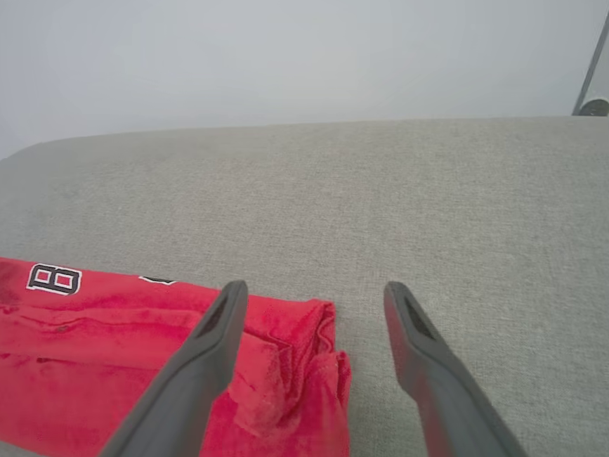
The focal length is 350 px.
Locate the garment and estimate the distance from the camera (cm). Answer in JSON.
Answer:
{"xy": [94, 329], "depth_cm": 24.9}

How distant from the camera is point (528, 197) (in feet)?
0.913

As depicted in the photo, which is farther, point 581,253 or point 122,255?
point 122,255

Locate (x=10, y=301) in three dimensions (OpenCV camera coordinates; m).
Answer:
(-0.246, 0.062, 0.288)

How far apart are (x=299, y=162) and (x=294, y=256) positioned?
0.130 m

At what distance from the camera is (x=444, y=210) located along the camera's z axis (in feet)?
0.929

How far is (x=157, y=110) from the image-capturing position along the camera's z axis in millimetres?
730

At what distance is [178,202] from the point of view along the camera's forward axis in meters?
0.358

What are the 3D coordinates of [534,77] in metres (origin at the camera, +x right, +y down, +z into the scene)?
(0.341, -0.223, 0.502)

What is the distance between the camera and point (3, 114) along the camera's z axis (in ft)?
2.612

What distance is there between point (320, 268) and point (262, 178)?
0.442ft

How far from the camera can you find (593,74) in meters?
0.484

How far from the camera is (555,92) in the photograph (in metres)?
0.507

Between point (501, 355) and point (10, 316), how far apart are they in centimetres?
34.6

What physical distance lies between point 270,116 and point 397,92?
238 millimetres

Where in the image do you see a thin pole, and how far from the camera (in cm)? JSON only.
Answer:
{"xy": [599, 49], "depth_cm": 46.4}

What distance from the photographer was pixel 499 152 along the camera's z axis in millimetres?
328

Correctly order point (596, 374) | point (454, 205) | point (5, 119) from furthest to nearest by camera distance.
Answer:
point (5, 119)
point (454, 205)
point (596, 374)

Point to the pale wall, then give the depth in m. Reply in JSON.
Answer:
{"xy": [213, 49], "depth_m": 0.600}

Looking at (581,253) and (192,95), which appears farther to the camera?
(192,95)
